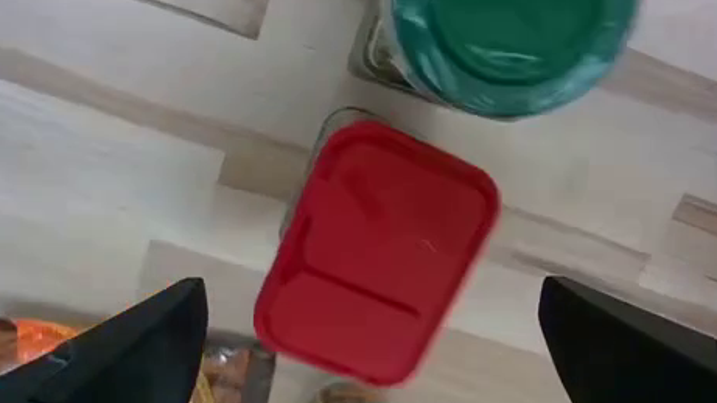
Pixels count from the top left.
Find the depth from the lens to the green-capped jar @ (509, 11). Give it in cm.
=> 9.0 cm
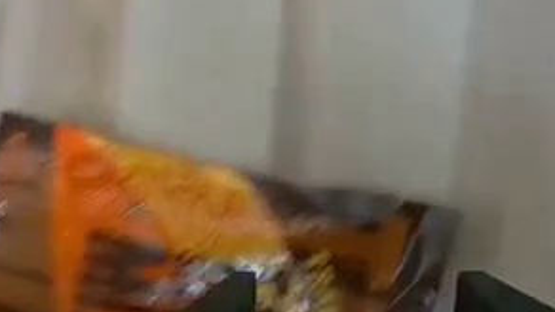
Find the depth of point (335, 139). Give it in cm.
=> 15.8 cm
